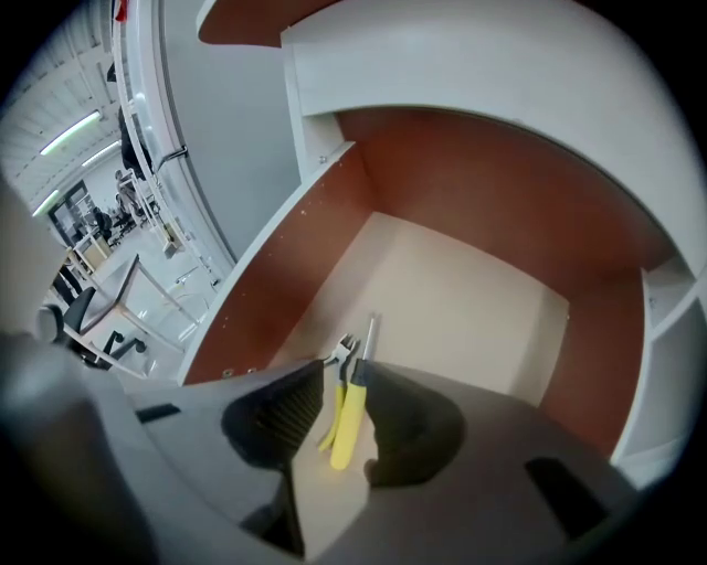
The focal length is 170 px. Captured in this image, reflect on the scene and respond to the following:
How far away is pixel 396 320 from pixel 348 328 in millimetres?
51

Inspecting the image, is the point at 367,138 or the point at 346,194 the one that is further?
the point at 346,194

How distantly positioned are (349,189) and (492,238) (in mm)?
160

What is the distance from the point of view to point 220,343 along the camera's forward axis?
11.9cm

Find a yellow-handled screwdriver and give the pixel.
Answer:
(350, 425)

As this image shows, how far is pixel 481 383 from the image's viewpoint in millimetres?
119

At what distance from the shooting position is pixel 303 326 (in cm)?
19.4

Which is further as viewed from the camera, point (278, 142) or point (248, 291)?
point (278, 142)

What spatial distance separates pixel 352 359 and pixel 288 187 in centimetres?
59.9

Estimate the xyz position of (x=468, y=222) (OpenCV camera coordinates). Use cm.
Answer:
(12.6, -6.2, 14.4)

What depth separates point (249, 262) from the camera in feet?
0.38

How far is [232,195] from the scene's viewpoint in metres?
0.39

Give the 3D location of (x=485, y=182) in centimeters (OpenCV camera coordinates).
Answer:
(11.0, -8.0, 9.8)

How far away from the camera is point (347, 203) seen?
17.4 cm

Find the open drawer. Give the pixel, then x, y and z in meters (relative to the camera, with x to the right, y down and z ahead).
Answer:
[476,299], at (0.133, 0.017, 0.145)

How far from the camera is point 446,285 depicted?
160 mm

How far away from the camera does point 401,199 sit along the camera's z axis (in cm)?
17.6

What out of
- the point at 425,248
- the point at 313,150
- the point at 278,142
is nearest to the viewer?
the point at 313,150

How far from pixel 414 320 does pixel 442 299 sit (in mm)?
36
